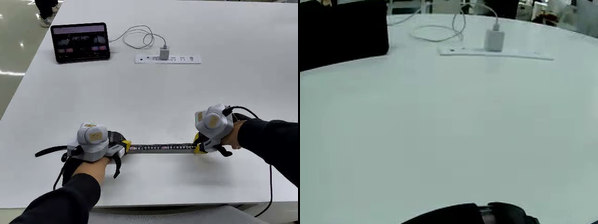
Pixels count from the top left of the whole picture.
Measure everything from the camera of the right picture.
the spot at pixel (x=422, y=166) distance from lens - 203 mm
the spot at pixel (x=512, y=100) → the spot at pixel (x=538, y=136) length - 84 mm
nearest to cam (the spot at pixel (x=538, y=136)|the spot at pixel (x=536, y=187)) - the spot at pixel (x=536, y=187)
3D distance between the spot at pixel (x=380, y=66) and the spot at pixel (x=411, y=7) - 2647 mm
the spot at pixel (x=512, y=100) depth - 317 mm
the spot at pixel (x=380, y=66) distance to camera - 399 mm
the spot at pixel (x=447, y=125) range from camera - 257 mm
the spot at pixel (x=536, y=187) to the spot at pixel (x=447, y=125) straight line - 124 mm
